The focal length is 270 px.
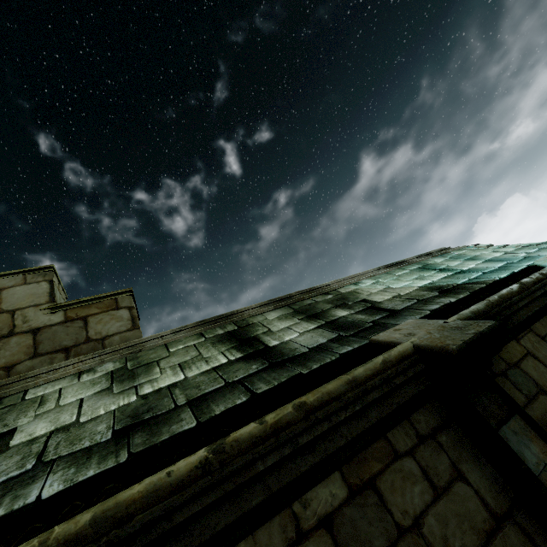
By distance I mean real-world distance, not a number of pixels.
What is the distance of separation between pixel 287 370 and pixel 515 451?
171cm

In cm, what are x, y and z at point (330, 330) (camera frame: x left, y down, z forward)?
(-65, 65, 313)

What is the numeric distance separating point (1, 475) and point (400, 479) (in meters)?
2.52

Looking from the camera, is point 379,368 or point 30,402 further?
point 30,402

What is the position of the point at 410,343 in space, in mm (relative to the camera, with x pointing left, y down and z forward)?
(-1141, 580, 2275)

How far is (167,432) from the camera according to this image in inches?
71.3

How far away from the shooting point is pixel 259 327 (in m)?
3.49

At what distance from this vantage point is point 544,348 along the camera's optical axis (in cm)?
296

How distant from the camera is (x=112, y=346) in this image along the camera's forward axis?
3500 millimetres

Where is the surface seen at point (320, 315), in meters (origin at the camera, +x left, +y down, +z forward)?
(-0.63, 0.56, 3.64)

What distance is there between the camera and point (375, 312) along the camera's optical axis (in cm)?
346

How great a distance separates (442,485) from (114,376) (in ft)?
9.54

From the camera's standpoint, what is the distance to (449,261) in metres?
5.56

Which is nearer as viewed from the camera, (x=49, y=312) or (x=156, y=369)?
(x=156, y=369)

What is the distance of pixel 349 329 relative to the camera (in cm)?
305

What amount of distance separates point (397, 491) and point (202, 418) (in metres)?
1.35

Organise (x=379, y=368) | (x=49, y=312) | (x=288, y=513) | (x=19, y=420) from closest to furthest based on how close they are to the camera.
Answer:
(x=288, y=513) < (x=379, y=368) < (x=19, y=420) < (x=49, y=312)

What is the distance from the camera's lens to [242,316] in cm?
383

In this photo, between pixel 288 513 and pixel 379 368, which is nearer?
pixel 288 513

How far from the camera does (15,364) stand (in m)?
3.14

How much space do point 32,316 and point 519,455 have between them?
5.18m

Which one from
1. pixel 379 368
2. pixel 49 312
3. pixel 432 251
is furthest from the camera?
pixel 432 251

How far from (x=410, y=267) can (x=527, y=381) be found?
3034 mm
